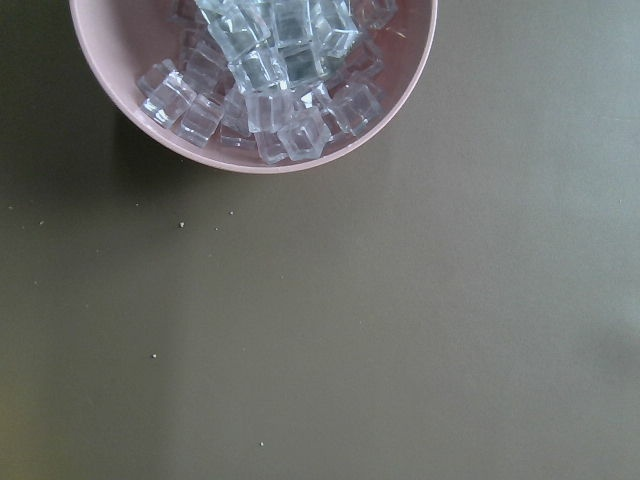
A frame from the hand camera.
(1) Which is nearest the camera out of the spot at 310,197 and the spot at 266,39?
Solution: The spot at 266,39 is nearer.
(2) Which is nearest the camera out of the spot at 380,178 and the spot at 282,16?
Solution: The spot at 282,16 is nearer.
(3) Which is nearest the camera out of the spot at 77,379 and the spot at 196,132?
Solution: The spot at 196,132 is nearer.
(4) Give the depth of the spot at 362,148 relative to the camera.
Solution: Maybe 0.36 m.
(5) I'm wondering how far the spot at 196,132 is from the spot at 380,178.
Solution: It comes to 0.15 m.
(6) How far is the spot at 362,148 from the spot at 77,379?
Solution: My estimate is 0.27 m.
